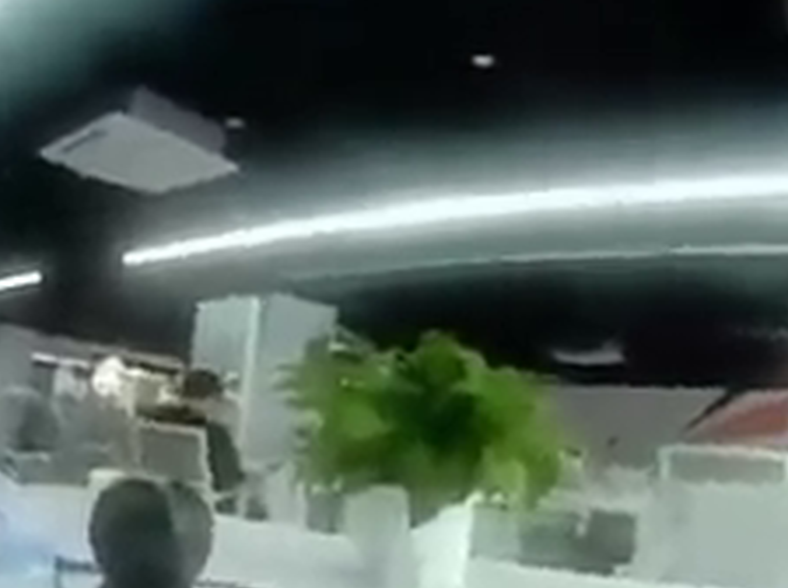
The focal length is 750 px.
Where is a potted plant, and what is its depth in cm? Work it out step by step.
Location: (418, 432)
Opposite edges: (344, 510), (487, 362)
Size in pixels = √((487 - 344)² + (510 - 362)²) = 206 px
Actual size ≈ 24.4 cm
Depth = focal length × actual size / size in pixels = 750 × 24.4 / 206 = 88.8 cm
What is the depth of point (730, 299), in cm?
474.6
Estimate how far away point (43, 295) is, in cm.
483.2
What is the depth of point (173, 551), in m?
0.497
